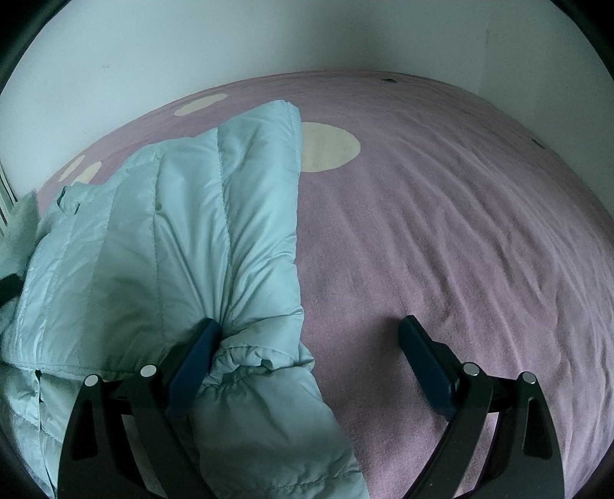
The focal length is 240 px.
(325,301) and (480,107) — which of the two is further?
(480,107)

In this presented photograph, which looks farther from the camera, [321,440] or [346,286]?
[346,286]

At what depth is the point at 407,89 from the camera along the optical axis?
13.83 inches

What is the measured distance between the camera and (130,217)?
0.129 metres

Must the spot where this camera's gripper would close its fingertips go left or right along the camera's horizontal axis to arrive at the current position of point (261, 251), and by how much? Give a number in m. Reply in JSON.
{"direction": "left", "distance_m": 0.023}

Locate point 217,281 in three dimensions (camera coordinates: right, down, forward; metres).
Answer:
(-0.044, 0.012, 0.108)

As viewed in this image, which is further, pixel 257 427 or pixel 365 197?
pixel 365 197

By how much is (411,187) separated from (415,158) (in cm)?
4.8

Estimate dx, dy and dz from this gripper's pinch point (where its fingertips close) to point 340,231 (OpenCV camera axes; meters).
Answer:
(0.018, -0.052, 0.011)

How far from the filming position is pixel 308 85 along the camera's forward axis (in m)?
0.351

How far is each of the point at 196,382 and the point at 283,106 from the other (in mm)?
177

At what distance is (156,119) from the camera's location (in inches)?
13.67

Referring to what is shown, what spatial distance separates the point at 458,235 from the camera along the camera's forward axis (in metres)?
0.132

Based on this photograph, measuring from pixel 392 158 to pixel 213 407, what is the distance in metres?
0.215

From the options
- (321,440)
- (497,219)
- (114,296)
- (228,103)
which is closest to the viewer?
(321,440)

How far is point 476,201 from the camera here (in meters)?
0.151

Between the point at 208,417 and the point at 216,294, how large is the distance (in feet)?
0.189

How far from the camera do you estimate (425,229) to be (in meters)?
0.137

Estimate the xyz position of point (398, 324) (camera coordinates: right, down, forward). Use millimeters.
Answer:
(43, 32, 104)

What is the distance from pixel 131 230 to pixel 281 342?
12.5cm

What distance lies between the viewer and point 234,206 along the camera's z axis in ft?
0.399

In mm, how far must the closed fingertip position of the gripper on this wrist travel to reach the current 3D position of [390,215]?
85

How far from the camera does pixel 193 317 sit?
0.331 ft

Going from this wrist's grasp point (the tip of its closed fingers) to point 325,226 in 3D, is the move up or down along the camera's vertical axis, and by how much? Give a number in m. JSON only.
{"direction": "up", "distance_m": 0.056}

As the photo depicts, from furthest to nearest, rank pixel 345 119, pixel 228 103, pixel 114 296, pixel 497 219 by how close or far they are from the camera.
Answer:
pixel 228 103
pixel 345 119
pixel 497 219
pixel 114 296

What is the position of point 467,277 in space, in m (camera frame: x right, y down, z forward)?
(0.092, 0.011, 0.114)

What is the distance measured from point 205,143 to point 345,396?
179 mm
